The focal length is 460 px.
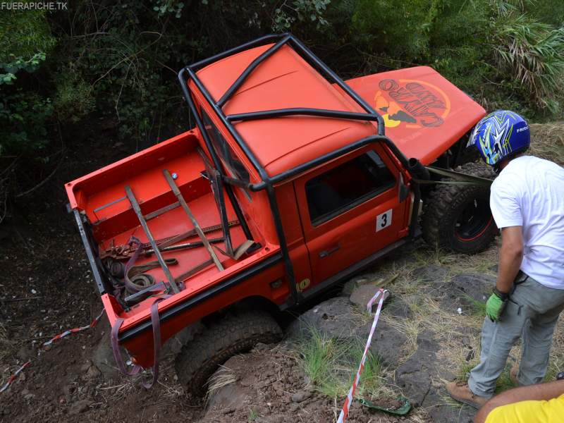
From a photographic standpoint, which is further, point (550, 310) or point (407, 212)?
point (407, 212)

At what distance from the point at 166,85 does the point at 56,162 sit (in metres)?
1.50

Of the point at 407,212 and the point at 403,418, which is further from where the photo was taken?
the point at 407,212

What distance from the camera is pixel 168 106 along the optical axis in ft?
17.4

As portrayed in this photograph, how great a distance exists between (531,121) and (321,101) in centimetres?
478

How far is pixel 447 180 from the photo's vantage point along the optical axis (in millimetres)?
3855

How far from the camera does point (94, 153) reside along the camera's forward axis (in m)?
5.19

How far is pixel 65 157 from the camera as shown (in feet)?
16.6

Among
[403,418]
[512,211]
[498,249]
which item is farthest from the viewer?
[498,249]

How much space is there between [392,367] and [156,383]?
1.94m

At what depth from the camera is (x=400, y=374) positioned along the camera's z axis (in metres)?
2.91

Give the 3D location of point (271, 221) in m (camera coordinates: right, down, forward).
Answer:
(-0.07, 0.06, 3.02)

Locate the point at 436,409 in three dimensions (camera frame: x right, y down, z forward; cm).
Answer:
(91, 116, 269)

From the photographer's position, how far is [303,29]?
18.7ft

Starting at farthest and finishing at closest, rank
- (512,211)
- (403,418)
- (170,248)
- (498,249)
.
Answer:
(498,249)
(170,248)
(403,418)
(512,211)

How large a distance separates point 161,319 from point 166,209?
4.07 ft

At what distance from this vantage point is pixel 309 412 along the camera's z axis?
2711 mm

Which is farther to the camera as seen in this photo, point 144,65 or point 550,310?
point 144,65

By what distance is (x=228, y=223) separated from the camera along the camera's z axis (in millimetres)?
3541

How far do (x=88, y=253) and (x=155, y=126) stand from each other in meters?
2.47

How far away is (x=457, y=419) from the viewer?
261 cm

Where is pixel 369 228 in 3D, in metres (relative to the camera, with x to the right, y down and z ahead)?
(0.68, 0.13, 3.53)

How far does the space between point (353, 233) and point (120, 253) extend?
1.79 metres
